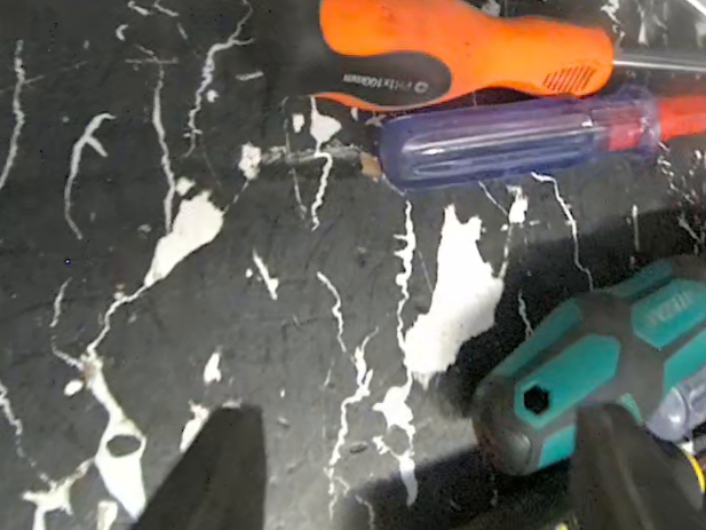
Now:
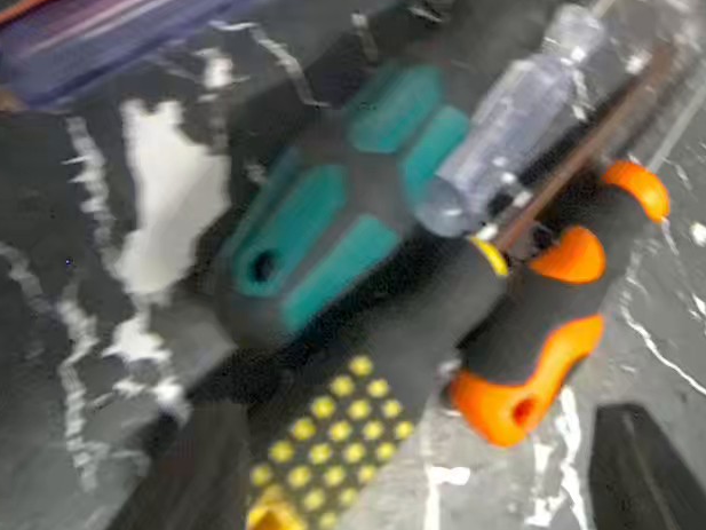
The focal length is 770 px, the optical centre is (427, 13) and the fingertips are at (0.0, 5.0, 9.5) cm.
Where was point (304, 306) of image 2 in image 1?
[556, 450]
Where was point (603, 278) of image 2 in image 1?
out of view
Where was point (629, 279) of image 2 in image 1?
out of view
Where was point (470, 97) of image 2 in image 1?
out of view
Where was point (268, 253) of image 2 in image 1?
[542, 390]
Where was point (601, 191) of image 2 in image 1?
out of view
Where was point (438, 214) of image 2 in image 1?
[667, 417]
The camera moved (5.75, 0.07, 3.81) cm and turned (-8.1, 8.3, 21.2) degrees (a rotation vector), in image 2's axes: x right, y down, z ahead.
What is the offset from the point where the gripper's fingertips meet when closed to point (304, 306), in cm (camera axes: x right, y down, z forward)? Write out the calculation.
In image 1: (556, 450)
Lens distortion: small
Without the rotation = (556, 450) rotated by (8.1, -8.3, -21.2) degrees = (558, 261)
Shift in x = 558 - 304 = 254 px
Pixels from centre = 558 - 427 = 131 px
Depth = (focal length * move right - pixels from centre * move ahead) / shift = (770 * 5.75 - 131 * 3.81) / 254 = (4427.5 - 499.11) / 254 = 3928.39 / 254 = 15.5 cm
Right of the camera ~ -2.5 cm
Down from the camera ~ 5.5 cm
From the fingertips = (right, down, depth) - fingertips = (-2.5, 5.5, 15.5) - (0.0, 5.0, 9.5) = (-2.5, 0.5, 6.0) cm
Between the fingers? no
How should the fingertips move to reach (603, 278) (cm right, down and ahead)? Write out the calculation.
In image 1: out of view, so can't triangulate
Depth ~ 20.0 cm
Right of the camera ~ 4.6 cm
Down from the camera ~ 6.5 cm
From the fingertips = (right, down, depth) - fingertips = (4.6, 6.5, 20.0) - (0.0, 5.0, 9.5) = (4.6, 1.5, 10.5) cm
Between the fingers? no
